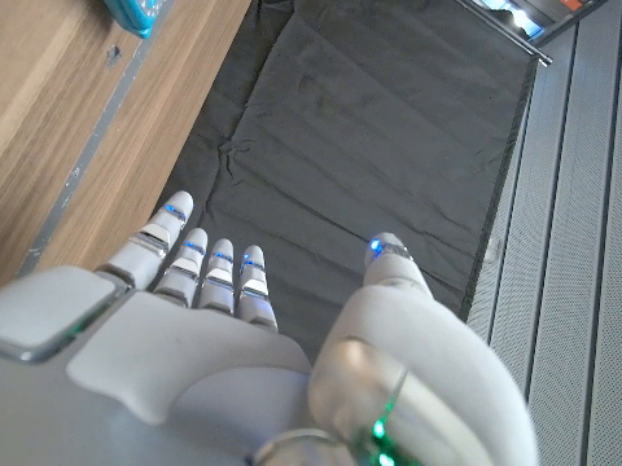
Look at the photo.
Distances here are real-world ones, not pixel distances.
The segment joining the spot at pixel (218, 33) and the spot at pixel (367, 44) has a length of 0.5 m.
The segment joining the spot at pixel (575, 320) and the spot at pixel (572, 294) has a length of 0.1 m.
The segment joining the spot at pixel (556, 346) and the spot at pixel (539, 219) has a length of 0.6 m.
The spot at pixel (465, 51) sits 1.0 m from the camera.
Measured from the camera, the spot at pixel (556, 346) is 1.3 m away.
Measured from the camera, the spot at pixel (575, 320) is 1.3 m away.
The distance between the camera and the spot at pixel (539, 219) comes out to 1.6 m.
